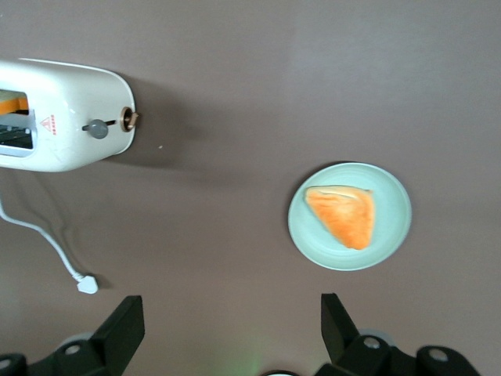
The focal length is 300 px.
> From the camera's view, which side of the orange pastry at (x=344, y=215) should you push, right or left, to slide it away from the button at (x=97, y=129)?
left
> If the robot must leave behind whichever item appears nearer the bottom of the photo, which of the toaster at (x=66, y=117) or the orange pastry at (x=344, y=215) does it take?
the toaster
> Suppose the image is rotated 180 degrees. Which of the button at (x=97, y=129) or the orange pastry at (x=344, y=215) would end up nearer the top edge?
the orange pastry
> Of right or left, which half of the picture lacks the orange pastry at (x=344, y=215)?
left
